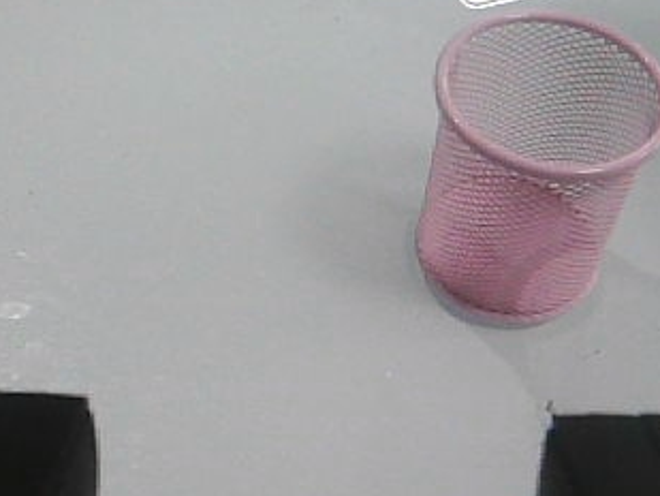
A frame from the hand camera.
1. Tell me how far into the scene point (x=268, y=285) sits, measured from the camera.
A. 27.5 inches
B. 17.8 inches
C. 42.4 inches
B
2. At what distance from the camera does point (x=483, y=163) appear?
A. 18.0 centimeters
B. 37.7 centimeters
B
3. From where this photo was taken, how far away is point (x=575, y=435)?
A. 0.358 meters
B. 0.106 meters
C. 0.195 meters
B
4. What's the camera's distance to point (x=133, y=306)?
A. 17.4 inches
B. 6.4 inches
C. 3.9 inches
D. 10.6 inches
A
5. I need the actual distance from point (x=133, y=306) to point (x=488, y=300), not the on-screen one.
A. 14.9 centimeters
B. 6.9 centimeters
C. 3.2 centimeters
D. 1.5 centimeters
A
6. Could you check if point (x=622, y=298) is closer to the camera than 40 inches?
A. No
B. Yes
B
